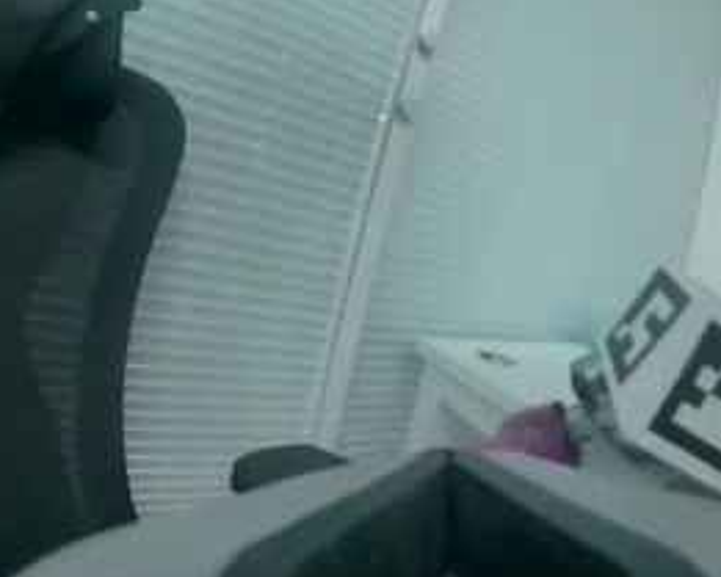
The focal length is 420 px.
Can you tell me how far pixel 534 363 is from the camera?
2.124 feet

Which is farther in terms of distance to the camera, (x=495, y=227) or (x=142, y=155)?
(x=495, y=227)

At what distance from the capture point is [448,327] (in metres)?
0.705

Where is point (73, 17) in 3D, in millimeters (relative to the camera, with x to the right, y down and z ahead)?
(-232, -202, 262)

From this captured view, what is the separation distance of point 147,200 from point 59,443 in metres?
0.251

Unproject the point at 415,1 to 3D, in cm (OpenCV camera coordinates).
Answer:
(7.1, -42.9, 53.6)

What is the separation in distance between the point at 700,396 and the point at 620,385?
0.119 ft

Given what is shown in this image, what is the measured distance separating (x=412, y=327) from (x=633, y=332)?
504 mm

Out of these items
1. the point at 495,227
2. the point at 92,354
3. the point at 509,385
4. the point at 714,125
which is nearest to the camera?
the point at 92,354

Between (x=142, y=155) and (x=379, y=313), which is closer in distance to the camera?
(x=142, y=155)

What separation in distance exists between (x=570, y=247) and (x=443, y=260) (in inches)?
12.99

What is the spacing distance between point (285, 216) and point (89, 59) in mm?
303

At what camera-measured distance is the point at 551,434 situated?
214mm

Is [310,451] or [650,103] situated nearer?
[310,451]

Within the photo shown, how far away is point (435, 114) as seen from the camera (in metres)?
0.599

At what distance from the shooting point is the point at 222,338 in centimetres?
55.6

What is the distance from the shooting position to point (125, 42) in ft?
1.359

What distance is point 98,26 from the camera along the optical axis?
0.276m

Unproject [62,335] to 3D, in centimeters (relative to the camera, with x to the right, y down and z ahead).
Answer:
(-27.9, 4.7, 36.0)

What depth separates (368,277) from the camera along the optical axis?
59.6cm

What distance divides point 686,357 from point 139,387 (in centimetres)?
57.4

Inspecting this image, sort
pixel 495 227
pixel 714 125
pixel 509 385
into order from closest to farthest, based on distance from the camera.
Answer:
pixel 509 385 → pixel 495 227 → pixel 714 125

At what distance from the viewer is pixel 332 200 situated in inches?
22.47
